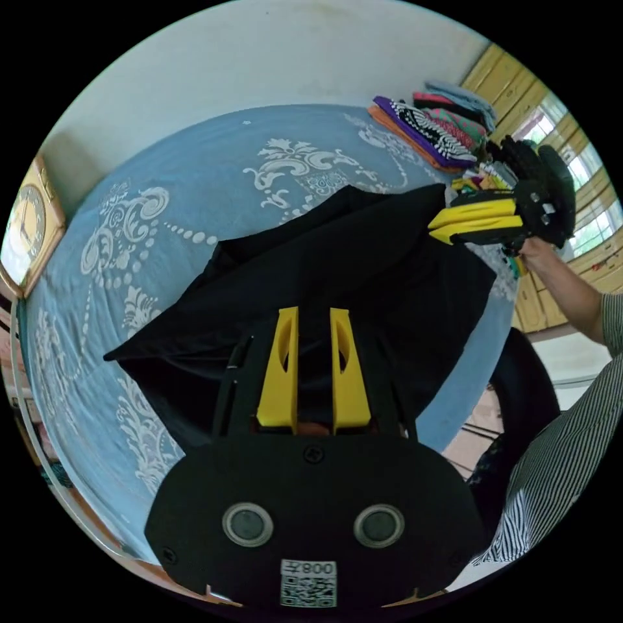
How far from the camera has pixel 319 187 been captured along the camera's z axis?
0.383 meters

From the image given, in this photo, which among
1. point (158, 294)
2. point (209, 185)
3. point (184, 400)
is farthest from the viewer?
point (209, 185)

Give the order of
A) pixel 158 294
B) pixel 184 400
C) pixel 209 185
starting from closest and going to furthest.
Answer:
pixel 184 400 < pixel 158 294 < pixel 209 185

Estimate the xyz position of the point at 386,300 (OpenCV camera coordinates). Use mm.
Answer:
(135, -32, 326)

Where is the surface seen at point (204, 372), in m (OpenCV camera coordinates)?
(-0.159, 0.081, 0.231)

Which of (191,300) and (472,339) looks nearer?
(191,300)

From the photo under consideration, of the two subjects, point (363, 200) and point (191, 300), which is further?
point (363, 200)

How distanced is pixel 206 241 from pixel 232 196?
12.9 centimetres

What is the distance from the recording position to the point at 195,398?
0.219 m

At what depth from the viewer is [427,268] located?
35.9cm

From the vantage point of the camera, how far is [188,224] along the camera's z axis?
304mm

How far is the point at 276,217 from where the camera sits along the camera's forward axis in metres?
0.343

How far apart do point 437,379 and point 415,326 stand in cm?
12.3

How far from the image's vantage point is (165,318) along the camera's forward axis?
0.240 m

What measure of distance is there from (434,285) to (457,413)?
307mm

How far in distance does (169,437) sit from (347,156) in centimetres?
83.2

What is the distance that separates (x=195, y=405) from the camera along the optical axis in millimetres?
216

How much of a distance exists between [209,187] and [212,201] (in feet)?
0.187

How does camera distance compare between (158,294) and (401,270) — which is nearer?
(158,294)

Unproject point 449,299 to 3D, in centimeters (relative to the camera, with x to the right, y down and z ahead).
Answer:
(31.2, -4.1, 35.2)

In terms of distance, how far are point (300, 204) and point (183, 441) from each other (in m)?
0.500

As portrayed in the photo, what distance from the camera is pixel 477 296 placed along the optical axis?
0.364 meters

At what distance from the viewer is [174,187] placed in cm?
31.3
